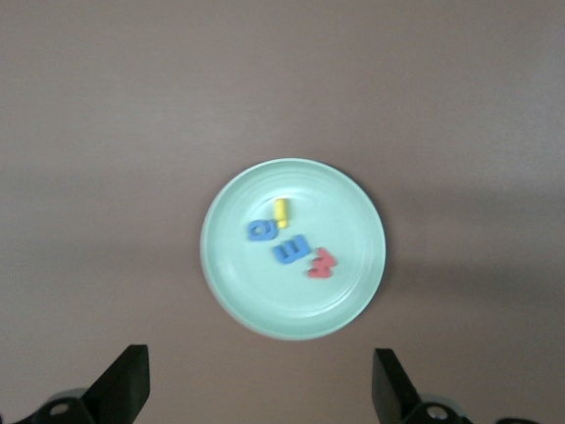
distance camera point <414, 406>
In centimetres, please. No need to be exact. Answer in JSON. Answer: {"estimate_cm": 11}
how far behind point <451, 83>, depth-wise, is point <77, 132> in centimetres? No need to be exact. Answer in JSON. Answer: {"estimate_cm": 7}
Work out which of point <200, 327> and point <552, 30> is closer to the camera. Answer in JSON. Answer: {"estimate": "point <552, 30>"}
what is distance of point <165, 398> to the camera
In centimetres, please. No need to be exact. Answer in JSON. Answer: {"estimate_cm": 49}
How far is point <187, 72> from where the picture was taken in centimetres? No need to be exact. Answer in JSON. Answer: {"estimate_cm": 43}
